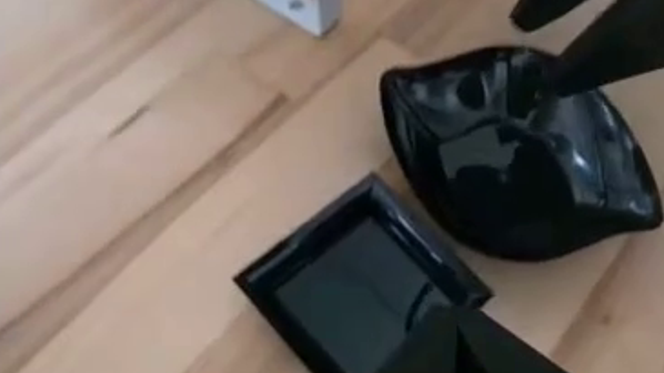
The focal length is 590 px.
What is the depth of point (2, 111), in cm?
23.8
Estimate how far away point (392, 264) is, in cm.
21.6
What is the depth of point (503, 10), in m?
0.274
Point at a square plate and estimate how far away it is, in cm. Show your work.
Location: (344, 284)
Endpoints: (289, 345), (432, 233)
Apparent size = sqrt((432 - 289)**2 + (345 - 233)**2) = 182 px
Actual size ~ 6.4 cm
Depth = focal length * actual size / apparent size = 590 * 6.4 / 182 = 20.7 cm
